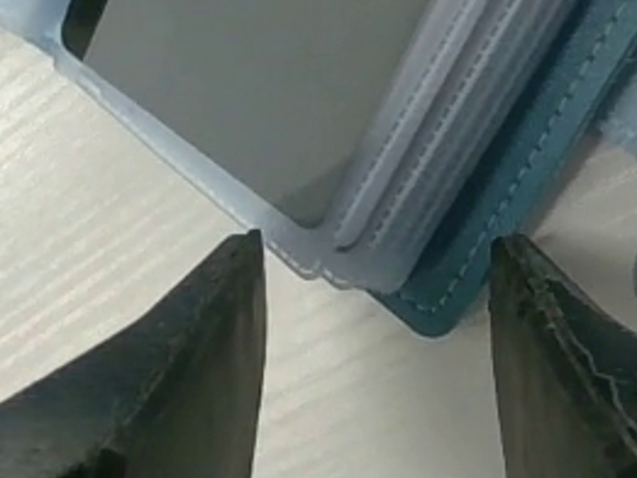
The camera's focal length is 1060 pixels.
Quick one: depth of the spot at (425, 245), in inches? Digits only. 6
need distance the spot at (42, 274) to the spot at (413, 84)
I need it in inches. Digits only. 4
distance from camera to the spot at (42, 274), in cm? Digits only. 20
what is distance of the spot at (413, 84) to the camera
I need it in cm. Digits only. 13
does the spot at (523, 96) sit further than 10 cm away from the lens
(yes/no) Yes
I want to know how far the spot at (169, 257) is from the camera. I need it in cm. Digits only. 18
